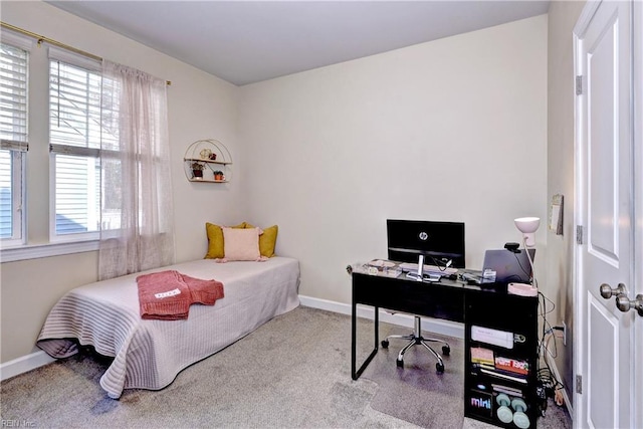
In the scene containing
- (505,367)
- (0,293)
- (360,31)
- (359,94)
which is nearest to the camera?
(505,367)

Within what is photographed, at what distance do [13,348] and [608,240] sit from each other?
11.8 feet

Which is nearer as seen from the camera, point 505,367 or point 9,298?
point 505,367

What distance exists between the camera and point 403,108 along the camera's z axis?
2.90 metres

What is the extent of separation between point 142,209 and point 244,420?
82.3 inches

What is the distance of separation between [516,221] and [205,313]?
2263 millimetres

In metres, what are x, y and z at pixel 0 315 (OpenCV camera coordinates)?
(-2.23, 0.71, 2.07)

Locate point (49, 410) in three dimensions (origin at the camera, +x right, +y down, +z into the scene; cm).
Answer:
(-162, 117, 177)

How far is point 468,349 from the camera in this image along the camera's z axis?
175 centimetres

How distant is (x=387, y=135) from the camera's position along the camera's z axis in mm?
2982

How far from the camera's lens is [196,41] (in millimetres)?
2809

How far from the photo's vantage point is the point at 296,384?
6.67 ft

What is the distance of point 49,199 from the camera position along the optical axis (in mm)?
2311

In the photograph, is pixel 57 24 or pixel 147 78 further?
pixel 147 78

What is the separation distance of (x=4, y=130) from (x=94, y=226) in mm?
905

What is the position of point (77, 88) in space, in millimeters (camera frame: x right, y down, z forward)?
(-2012, -1037, 2455)

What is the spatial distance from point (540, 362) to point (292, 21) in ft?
10.9

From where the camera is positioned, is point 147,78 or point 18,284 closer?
point 18,284

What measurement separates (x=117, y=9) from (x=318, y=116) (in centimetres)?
195

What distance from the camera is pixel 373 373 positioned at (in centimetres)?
217

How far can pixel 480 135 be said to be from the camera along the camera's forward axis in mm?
2582

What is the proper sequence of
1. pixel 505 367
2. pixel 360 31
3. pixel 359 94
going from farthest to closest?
pixel 359 94 → pixel 360 31 → pixel 505 367

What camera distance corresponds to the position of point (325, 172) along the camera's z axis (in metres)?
3.35
